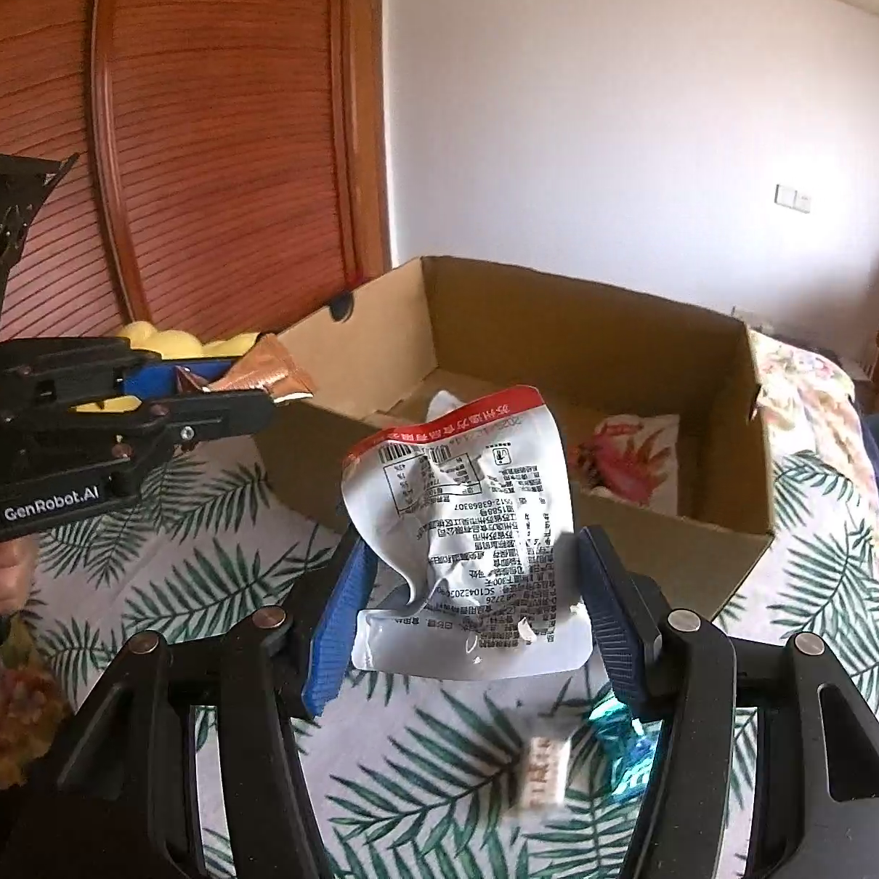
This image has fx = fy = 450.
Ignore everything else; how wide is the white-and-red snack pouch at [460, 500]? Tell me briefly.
About 5.2cm across.
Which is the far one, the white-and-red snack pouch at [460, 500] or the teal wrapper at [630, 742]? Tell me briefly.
The teal wrapper, I'd say.
